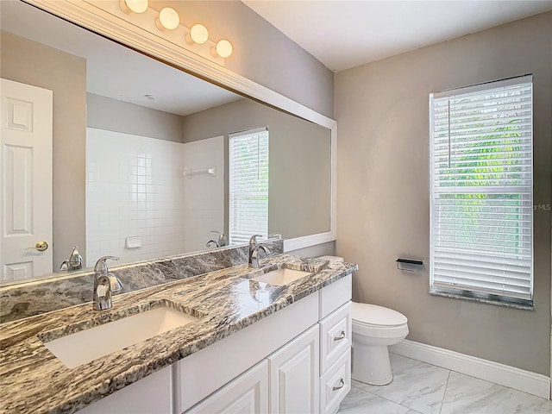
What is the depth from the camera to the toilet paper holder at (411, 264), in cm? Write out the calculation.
Edges: (396, 263), (424, 266)
Real size parallel to the image plane ~ 22.2 cm
Apparent size = sqrt((424 - 396)**2 + (266 - 263)**2) = 28 px
Focal length ~ 300 px
Distance from the camera = focal length * real size / apparent size = 300 * 22.2 / 28 = 237.9 cm
